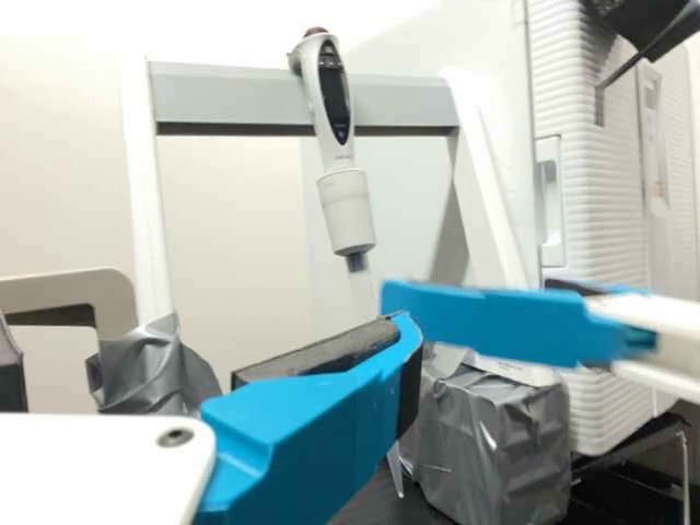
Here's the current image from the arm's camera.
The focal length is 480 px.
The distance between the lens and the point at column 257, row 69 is 0.359 meters.
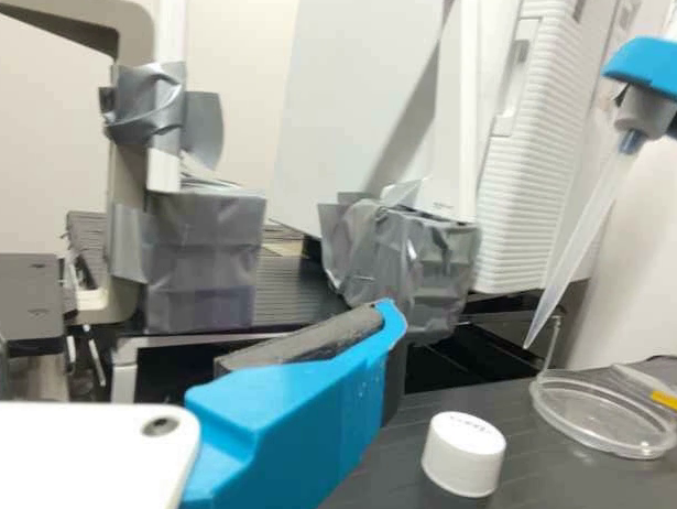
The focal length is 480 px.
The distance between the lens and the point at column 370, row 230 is 0.493 meters.
